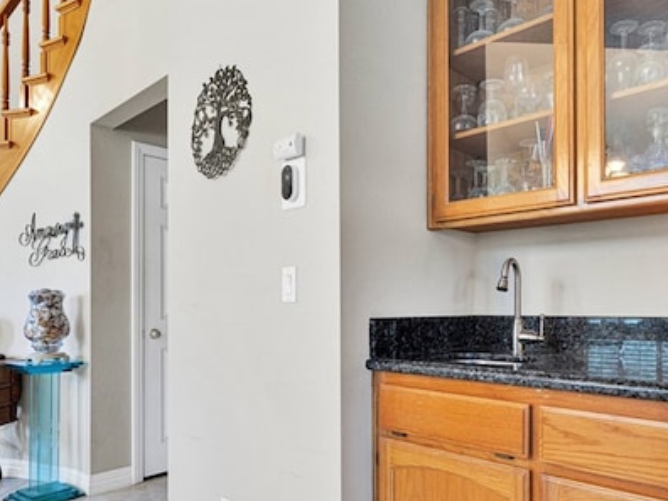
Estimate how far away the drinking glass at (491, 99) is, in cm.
190.2
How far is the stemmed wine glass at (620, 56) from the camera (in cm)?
158.0
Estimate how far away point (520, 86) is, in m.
1.826
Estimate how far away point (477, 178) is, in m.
1.895
